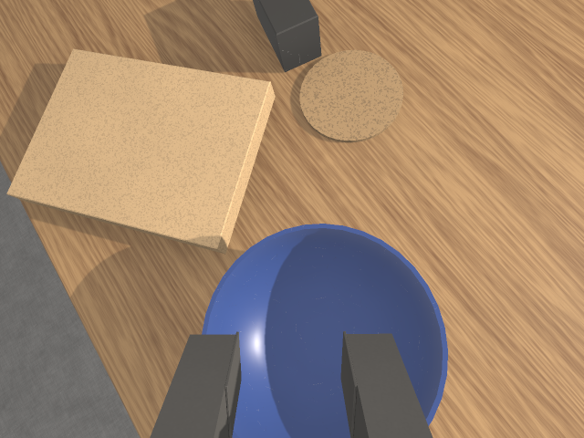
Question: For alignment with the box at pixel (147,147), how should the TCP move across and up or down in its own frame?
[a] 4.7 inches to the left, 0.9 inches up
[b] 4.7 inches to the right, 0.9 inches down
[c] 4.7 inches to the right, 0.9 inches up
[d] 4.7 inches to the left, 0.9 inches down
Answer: [a]

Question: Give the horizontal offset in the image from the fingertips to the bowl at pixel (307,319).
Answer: 0.5 inches to the right

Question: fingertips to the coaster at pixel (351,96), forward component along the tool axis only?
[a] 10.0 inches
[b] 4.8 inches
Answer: [a]

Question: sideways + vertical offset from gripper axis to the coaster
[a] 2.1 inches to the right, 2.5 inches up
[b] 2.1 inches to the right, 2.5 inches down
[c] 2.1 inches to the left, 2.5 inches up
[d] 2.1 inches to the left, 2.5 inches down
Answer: [a]

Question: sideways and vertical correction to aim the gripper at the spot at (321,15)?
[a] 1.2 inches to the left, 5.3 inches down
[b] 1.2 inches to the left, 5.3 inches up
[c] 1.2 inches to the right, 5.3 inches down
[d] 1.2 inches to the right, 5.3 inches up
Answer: [d]

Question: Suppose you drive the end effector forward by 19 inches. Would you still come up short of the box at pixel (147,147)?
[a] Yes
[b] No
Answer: [b]

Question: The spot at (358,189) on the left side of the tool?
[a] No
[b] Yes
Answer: [a]

